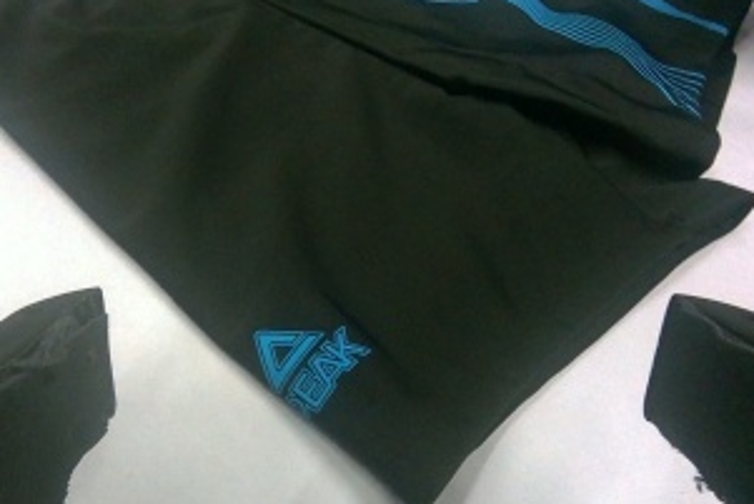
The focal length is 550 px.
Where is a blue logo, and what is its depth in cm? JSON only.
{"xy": [304, 367], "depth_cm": 16.4}
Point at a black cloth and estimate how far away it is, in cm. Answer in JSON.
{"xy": [384, 169], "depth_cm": 22.2}
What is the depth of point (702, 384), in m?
0.076
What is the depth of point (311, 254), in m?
0.191
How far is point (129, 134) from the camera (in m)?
0.222
